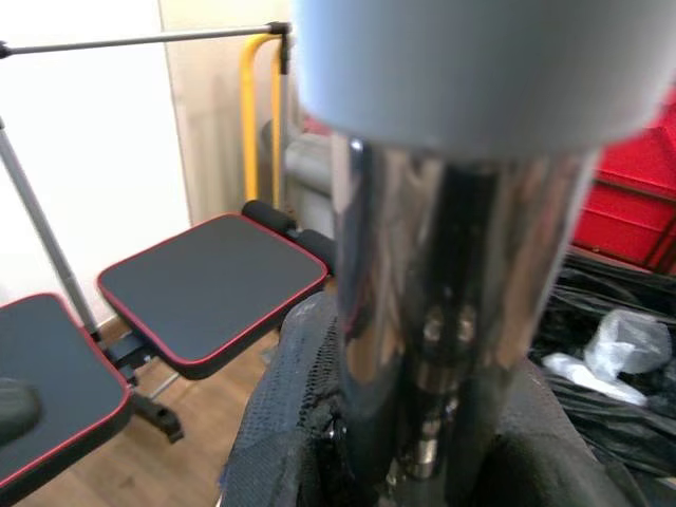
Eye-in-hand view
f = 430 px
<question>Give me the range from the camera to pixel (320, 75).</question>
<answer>4.7 cm.</answer>
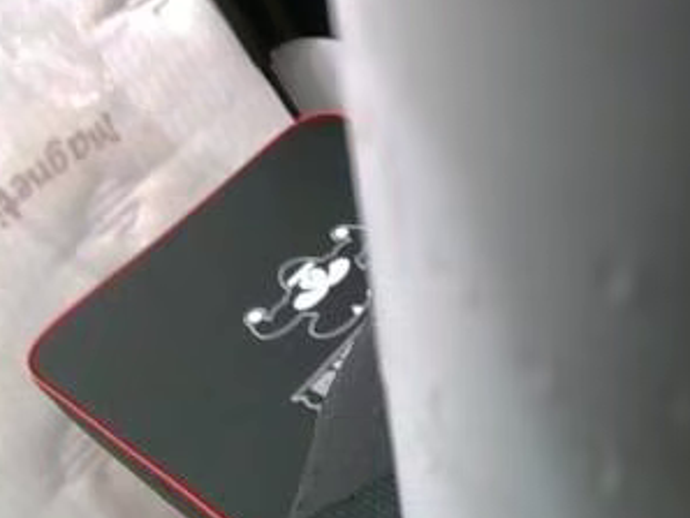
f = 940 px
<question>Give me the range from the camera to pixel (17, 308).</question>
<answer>72.8 cm.</answer>
